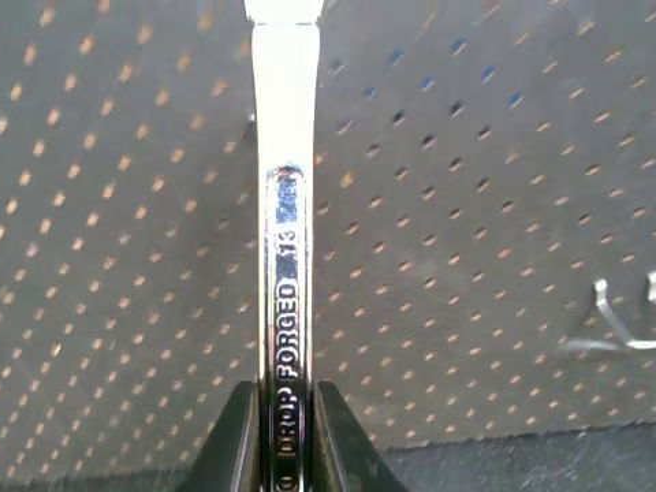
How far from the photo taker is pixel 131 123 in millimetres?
193

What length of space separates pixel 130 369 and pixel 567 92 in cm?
27.1

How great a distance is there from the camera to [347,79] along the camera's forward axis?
0.643 feet

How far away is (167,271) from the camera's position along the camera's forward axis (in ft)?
0.750

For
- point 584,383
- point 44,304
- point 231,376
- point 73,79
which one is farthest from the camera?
point 584,383

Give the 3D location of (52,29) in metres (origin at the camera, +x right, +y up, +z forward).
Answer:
(-0.116, 0.092, 0.173)

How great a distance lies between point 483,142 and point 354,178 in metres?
0.061

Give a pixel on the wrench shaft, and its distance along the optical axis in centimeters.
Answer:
[284,234], 8.4 centimeters

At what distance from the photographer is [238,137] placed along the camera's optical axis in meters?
0.201

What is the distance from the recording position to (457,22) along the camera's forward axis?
191 millimetres

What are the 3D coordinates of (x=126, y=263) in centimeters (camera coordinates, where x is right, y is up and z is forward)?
(-10.7, -0.9, 22.4)

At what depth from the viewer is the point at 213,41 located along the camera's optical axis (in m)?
0.183

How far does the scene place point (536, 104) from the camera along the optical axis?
0.209m

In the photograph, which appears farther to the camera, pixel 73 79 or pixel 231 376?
pixel 231 376

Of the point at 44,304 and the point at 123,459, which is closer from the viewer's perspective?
the point at 44,304

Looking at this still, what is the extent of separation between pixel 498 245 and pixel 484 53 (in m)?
0.094

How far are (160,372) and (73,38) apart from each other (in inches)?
7.31

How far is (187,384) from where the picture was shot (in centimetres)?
26.5
